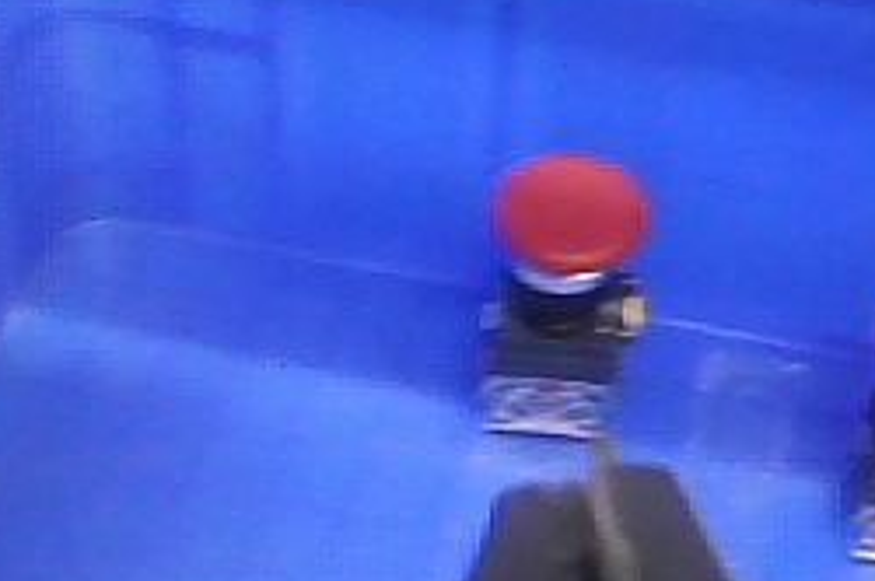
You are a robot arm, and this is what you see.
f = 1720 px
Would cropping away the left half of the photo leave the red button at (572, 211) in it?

yes

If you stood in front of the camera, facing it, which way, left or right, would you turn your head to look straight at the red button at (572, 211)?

left

